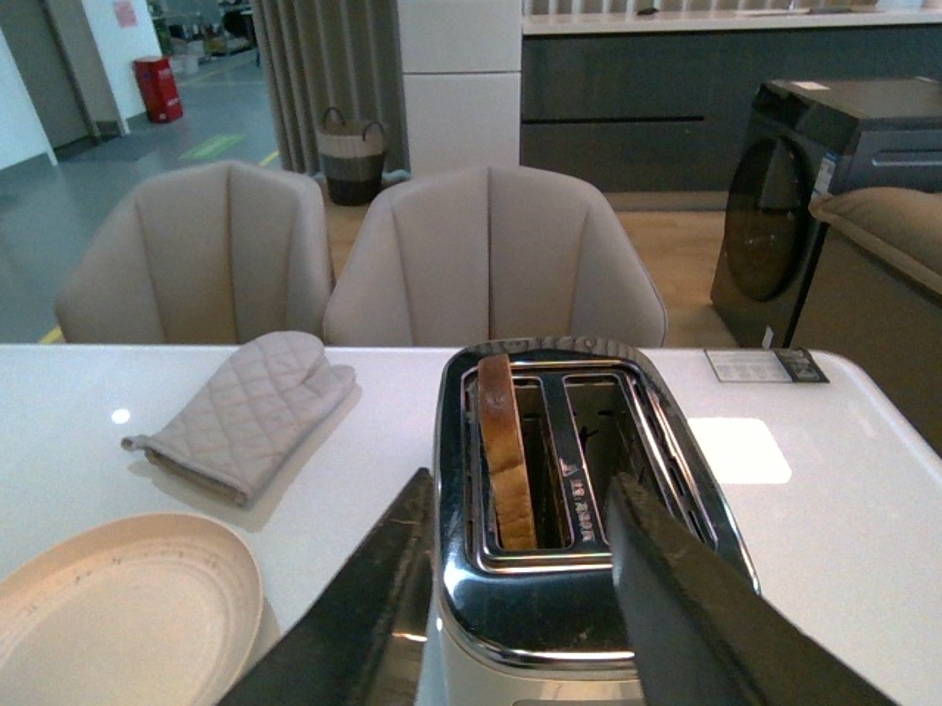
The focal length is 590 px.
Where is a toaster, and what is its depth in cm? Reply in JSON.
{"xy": [576, 590], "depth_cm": 26.3}
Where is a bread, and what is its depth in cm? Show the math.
Position in the image: (508, 447)
Endpoints: (485, 456), (523, 451)
Apparent size = sqrt((523 - 485)**2 + (456 - 451)**2) = 38 px
Real size ~ 2.0 cm
Distance from the camera = focal length * real size / apparent size = 590 * 2.0 / 38 = 31.1 cm
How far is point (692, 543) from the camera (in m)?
0.081
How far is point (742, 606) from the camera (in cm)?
6.9
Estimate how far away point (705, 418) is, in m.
0.658
